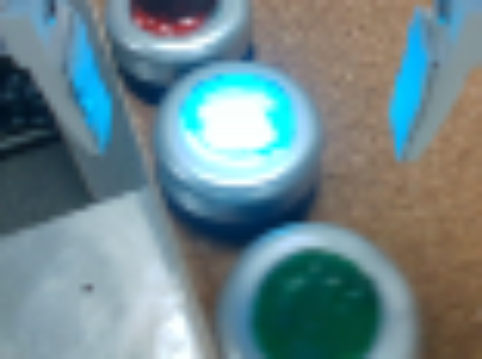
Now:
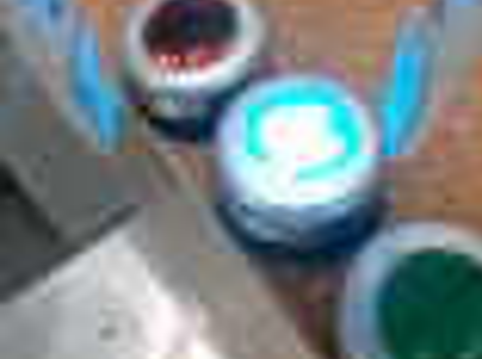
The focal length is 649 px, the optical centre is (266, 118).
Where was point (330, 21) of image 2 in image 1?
[323, 28]
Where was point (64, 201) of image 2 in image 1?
[100, 160]
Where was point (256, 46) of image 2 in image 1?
[233, 27]
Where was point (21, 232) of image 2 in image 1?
[57, 180]
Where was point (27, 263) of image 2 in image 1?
[54, 210]
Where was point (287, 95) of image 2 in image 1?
[238, 79]
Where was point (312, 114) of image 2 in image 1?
[254, 101]
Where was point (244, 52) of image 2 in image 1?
[218, 32]
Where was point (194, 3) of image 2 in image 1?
out of view
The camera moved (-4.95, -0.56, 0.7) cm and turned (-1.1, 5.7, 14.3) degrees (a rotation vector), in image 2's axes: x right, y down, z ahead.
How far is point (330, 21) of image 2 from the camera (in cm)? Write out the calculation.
Same point in image 1: (323, 28)
Lens distortion: small
Corrected for the turn = (323, 28) rotated by (1.1, -5.7, -14.3) degrees = (233, 12)
Disparity in x = 233 − 330 = -97 px
Pixels from centre = 233 − 266 = -33 px
Depth = (focal length × move right − pixels from centre × move ahead) ÷ disparity = (649 × (-4.95) − (-33) × 0.7) ÷ (-97) = (-3212.55 − (-23.1)) ÷ (-97) = -3189.45 ÷ (-97) = 32.9 cm
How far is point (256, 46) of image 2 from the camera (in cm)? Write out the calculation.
Same point in image 1: (233, 27)
Lens distortion: small
Corrected for the turn = (233, 27) rotated by (1.1, -5.7, -14.3) degrees = (145, 32)
Disparity in x = 145 − 256 = -111 px
Pixels from centre = 145 − 266 = -121 px
Depth = (focal length × move right − pixels from centre × move ahead) ÷ disparity = (649 × (-4.95) − (-121) × 0.7) ÷ (-111) = (-3212.55 − (-84.7)) ÷ (-111) = -3127.85 ÷ (-111) = 28.2 cm
